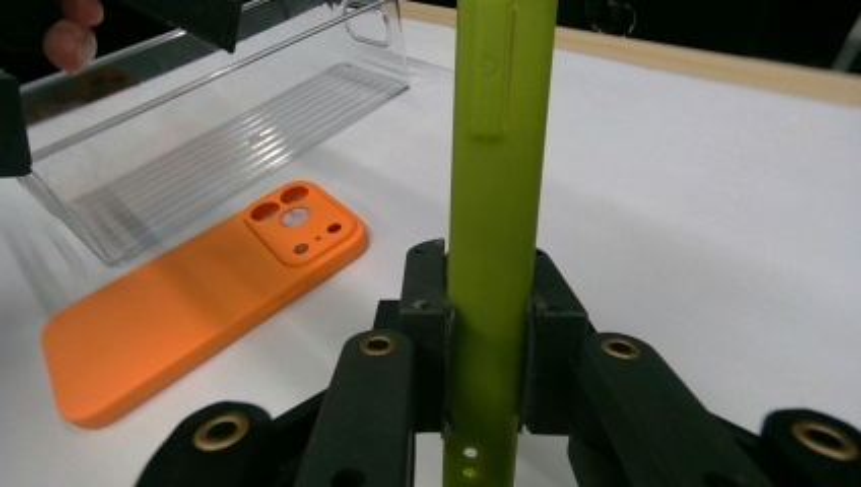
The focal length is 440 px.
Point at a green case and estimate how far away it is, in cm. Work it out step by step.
Location: (498, 153)
Endpoints: (449, 241), (534, 244)
Span in pixels = √((534 - 449)² + (244 - 241)²) = 85 px
Physical span ≈ 1.4 cm
Depth = focal length × physical span / span in pixels = 440 × 1.4 / 85 = 7.2 cm
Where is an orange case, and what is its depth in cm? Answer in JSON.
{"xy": [191, 305], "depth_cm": 21.2}
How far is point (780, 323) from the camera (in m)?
0.18
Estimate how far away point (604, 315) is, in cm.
19.4
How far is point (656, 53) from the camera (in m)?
0.41
